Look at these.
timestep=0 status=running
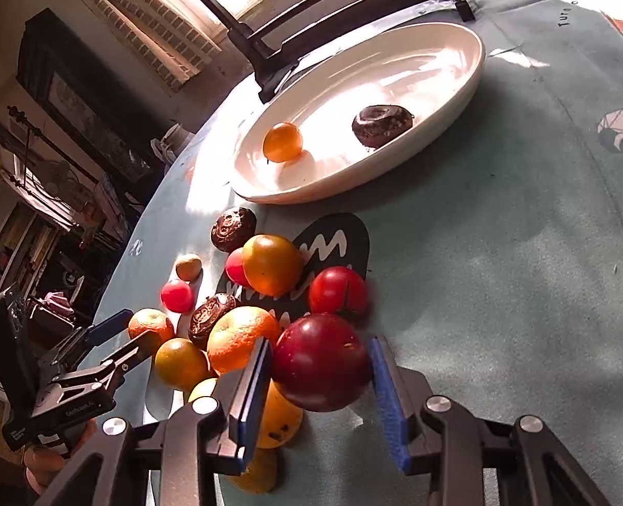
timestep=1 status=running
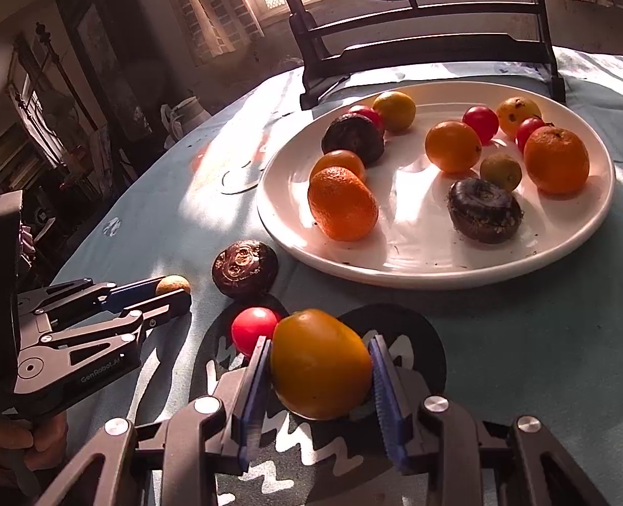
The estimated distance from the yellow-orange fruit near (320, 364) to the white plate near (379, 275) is 49 mm.
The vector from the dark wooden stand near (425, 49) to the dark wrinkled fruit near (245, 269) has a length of 385 mm.
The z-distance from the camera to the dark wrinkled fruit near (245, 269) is 193 mm.
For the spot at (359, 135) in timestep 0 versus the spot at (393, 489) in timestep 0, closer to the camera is the spot at (393, 489) in timestep 0.
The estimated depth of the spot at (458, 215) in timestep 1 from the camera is 152 mm.
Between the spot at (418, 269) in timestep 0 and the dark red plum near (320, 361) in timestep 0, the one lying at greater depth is the spot at (418, 269) in timestep 0.
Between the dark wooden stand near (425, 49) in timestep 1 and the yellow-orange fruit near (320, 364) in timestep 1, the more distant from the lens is the dark wooden stand.
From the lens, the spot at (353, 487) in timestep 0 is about 109 mm away.
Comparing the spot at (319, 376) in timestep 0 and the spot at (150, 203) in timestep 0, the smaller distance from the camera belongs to the spot at (319, 376) in timestep 0.
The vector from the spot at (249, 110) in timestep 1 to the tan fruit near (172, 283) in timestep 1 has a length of 398 mm.
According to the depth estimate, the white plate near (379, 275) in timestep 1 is 129 mm from the camera.
